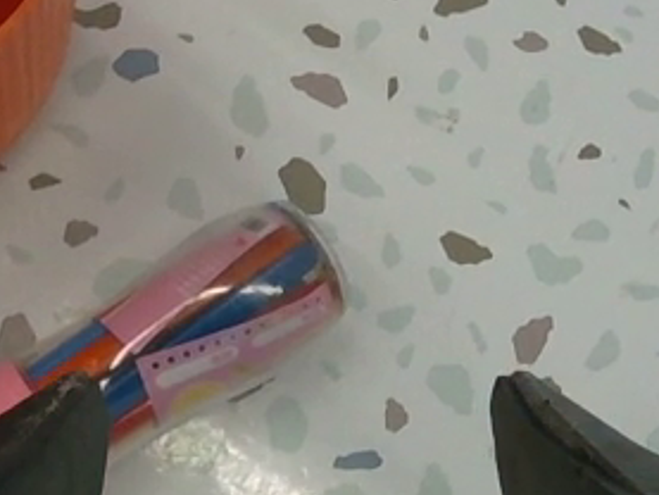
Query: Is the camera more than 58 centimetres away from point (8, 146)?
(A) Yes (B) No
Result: (B) No
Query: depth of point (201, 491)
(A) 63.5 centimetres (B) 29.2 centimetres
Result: (B) 29.2 centimetres
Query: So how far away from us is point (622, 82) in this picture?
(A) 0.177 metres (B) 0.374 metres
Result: (B) 0.374 metres
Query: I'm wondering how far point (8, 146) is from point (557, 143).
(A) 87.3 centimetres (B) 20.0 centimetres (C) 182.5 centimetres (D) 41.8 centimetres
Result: (B) 20.0 centimetres
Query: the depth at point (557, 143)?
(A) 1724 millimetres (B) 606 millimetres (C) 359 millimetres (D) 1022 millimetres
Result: (C) 359 millimetres
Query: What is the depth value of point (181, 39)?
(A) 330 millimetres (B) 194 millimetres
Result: (A) 330 millimetres
